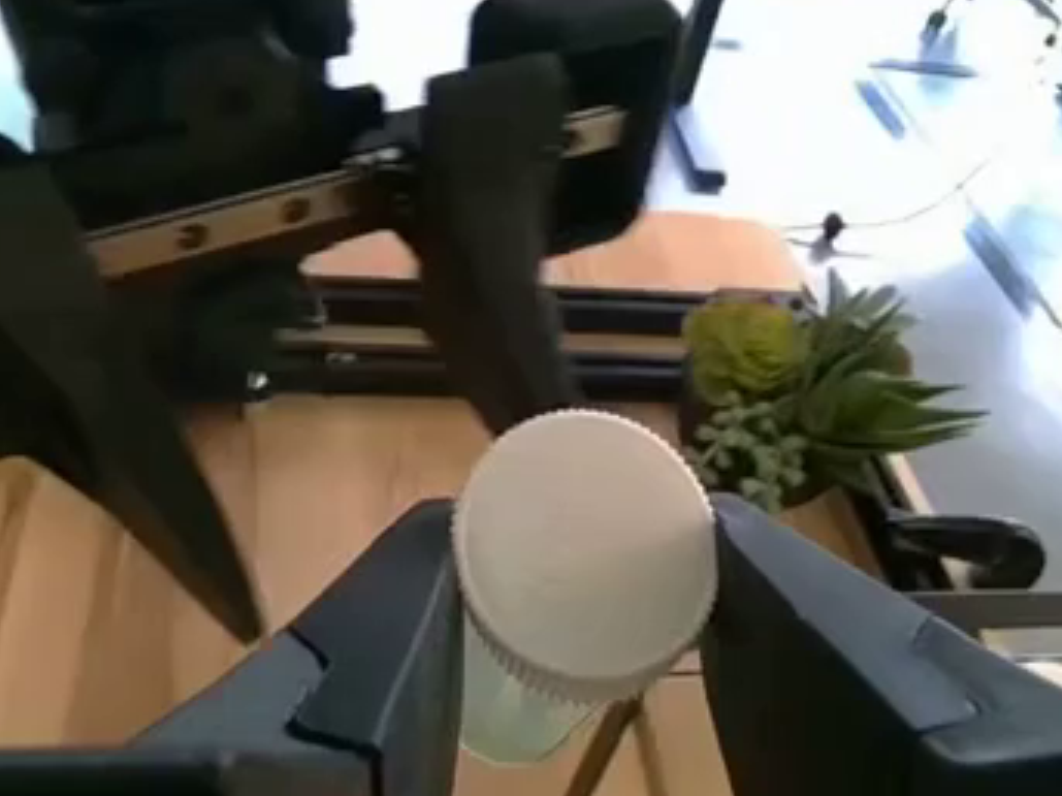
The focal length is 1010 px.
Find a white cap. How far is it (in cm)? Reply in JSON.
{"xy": [583, 534], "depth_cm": 9.5}
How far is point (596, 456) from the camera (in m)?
0.099
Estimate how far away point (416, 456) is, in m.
0.505
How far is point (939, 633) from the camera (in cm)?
7.3
